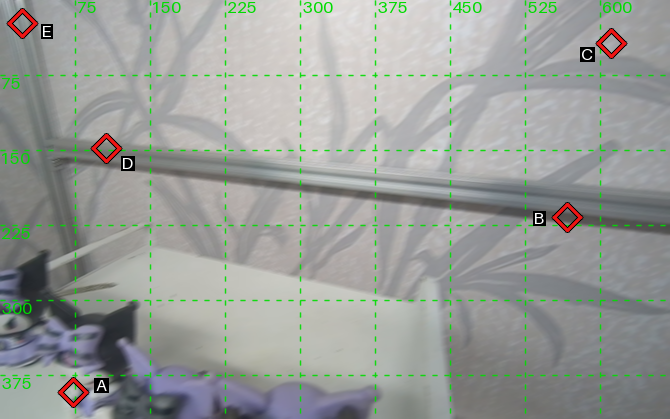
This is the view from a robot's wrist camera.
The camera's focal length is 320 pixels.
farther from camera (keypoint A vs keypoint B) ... Keypoint B.
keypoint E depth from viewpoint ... 20.6 inches.
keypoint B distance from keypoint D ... 29.2 inches.
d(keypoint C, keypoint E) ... 35.0 inches.
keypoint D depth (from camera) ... 21.3 inches.
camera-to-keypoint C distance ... 16.9 inches.
